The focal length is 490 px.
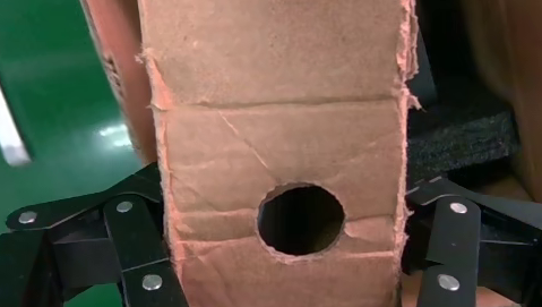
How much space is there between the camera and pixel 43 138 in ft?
4.349

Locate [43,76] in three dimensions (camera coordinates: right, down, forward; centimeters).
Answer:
(-59.9, -20.2, 125.2)

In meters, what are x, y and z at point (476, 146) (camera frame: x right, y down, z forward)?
(0.180, -0.006, 0.443)

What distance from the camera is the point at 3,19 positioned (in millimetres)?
1208

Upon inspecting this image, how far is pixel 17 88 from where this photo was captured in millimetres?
1277

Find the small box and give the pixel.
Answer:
[275, 20]

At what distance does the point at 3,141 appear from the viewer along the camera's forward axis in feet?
4.369

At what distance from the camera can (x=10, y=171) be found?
1.373 metres

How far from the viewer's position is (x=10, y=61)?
4.099ft

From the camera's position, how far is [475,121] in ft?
1.432

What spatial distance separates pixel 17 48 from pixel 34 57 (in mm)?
52

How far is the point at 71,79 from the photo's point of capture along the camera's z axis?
124.4 cm
